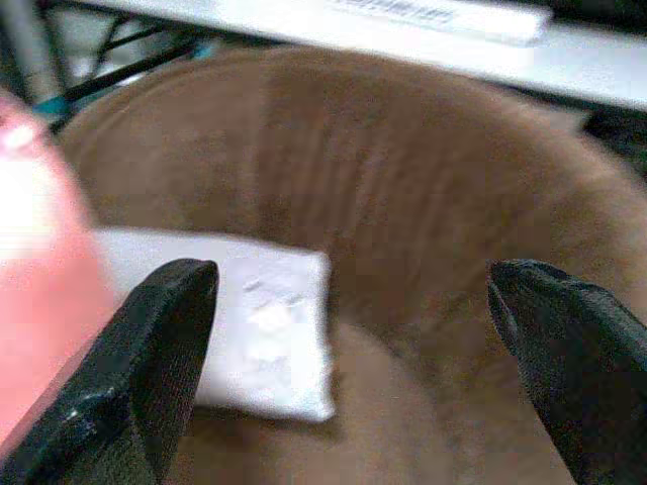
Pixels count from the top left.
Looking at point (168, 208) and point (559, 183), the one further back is point (168, 208).
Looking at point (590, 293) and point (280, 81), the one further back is point (280, 81).
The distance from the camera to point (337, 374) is 22.6 inches.
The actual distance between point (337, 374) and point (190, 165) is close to 15.0 inches.
